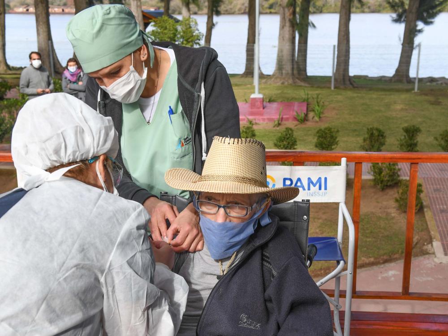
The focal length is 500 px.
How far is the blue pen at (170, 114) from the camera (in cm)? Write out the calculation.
Opposite edges: (169, 105), (172, 124)
Actual span across the view ≈ 8.9 cm
Apparent span = √((172 − 169)² + (124 − 105)²) = 19 px
Distance = focal length × actual span ÷ apparent span = 500 × 8.9 ÷ 19 = 234.2 cm
